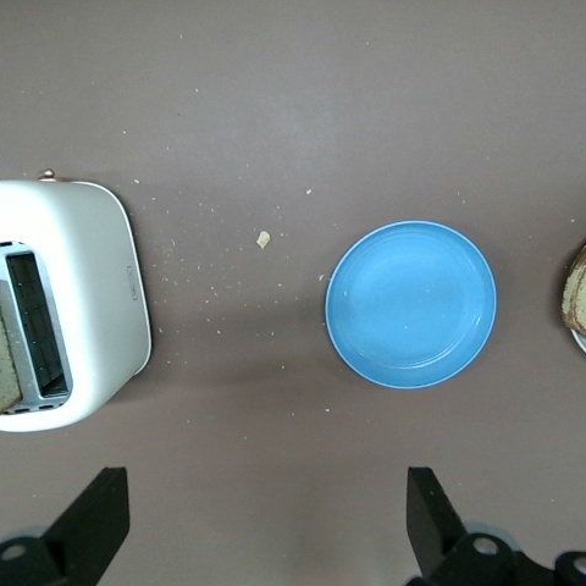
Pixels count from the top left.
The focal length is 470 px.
> How far is the toaster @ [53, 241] laterally from where the fingertips are?
19.6 centimeters left
> What is the remaining forward travel for the fingers to reach the toaster?
23.7 centimeters
> Which way in the onboard image, up or down, gets the tool pointing at the toaster?
Up
